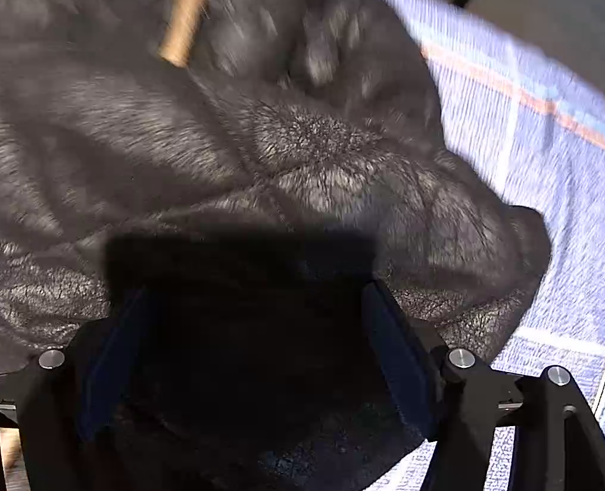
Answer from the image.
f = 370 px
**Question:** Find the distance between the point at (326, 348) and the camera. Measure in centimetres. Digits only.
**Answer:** 12.0

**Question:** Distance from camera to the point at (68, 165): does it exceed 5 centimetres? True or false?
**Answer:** true

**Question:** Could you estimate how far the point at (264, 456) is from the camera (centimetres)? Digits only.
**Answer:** 11.4

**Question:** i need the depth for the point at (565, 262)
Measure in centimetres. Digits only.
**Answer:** 21.3

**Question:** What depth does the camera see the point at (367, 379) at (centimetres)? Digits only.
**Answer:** 12.0

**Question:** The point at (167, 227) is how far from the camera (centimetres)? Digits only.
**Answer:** 11.3

